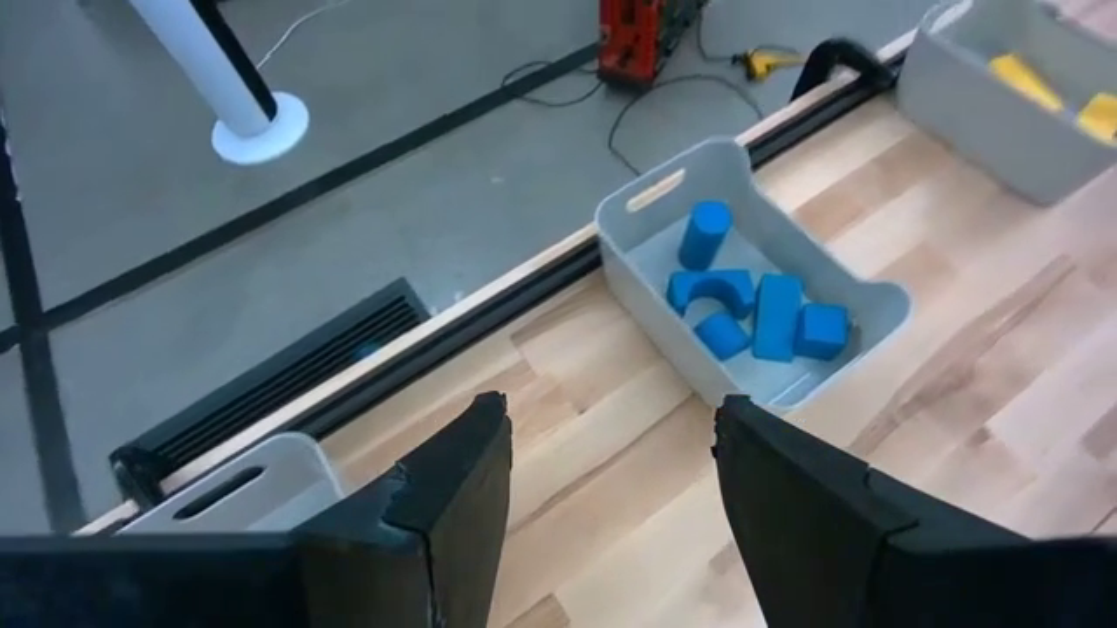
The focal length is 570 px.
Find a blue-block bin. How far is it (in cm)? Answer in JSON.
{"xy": [650, 184], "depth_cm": 43.1}
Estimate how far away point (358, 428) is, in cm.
43.0
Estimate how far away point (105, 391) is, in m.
1.398
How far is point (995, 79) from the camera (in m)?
0.452
